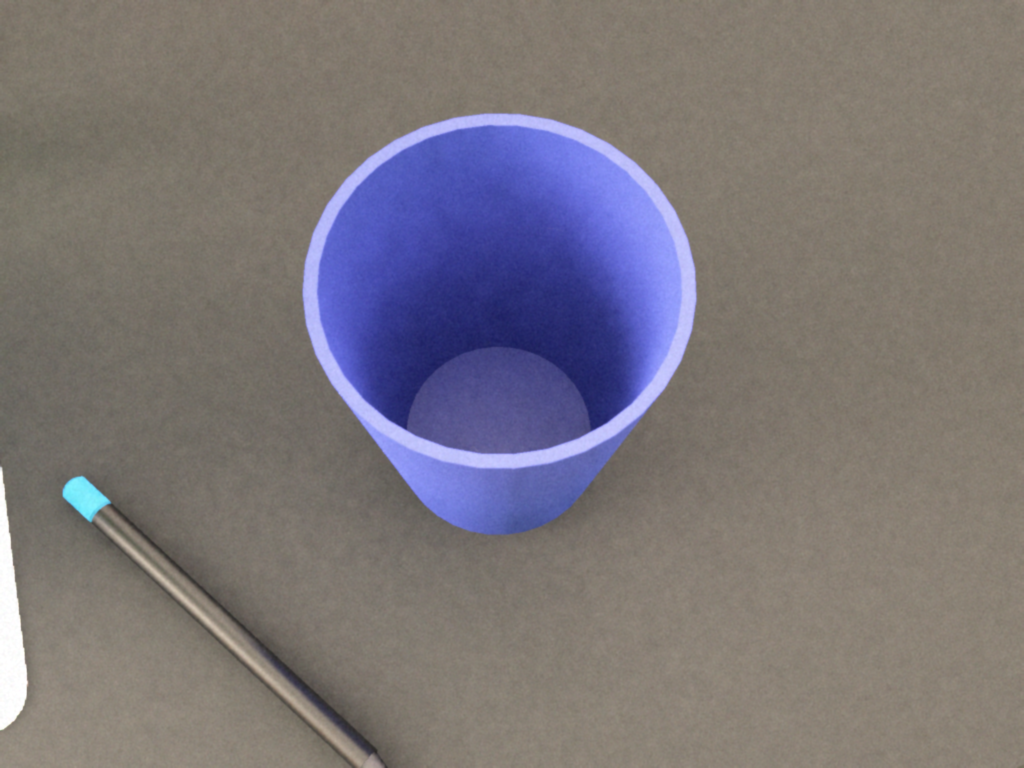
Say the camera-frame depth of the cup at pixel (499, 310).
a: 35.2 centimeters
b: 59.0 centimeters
a: 35.2 centimeters
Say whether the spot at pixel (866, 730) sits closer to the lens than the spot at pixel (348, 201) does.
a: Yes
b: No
b: No
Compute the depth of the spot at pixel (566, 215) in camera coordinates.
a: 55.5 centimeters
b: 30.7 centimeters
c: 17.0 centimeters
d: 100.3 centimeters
b: 30.7 centimeters
